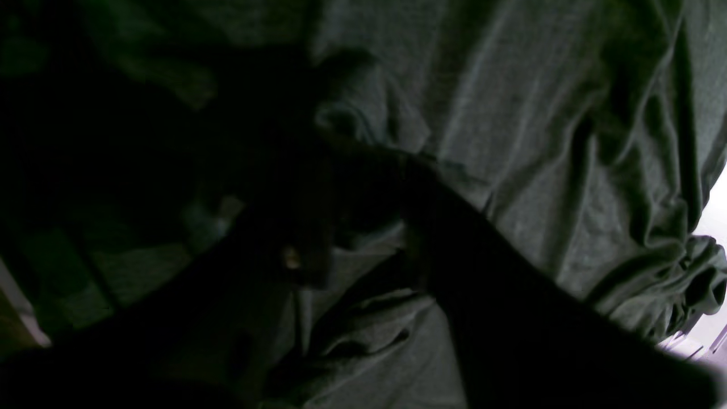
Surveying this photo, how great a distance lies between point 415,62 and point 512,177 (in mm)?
73

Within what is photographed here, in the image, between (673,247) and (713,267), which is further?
(713,267)

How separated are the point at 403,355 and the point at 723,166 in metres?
0.298

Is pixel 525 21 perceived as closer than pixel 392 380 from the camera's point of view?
Yes

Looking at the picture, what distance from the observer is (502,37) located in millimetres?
135

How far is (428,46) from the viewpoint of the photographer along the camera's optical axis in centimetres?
12.9

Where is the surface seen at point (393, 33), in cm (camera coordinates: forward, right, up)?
(12.1, 1.1, 6.7)

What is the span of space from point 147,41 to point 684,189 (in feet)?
0.972

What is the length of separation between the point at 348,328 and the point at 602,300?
0.209m

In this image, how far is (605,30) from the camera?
0.148m

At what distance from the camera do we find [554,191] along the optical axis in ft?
0.547

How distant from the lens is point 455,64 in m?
0.134

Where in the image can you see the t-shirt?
(539, 141)

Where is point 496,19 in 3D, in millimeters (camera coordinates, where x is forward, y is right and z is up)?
(129, 55, 78)

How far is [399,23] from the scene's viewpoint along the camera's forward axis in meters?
0.120

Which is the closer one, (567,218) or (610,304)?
(567,218)

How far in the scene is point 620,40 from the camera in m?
0.147

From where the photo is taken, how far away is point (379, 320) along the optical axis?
16.2cm
